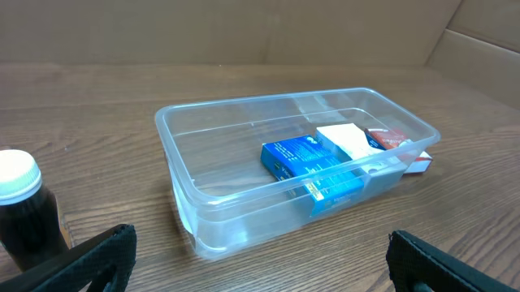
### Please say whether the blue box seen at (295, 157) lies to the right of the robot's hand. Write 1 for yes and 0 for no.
1

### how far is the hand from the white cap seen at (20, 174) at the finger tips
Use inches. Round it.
6 inches

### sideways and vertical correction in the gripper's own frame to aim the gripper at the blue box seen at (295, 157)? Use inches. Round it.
right 2 inches and down 3 inches

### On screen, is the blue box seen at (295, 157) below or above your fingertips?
above

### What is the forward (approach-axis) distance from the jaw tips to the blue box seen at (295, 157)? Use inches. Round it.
9 inches

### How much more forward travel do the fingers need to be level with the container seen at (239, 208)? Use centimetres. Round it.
10 centimetres

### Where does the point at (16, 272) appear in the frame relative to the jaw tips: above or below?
below

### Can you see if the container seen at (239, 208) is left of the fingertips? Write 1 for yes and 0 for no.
1

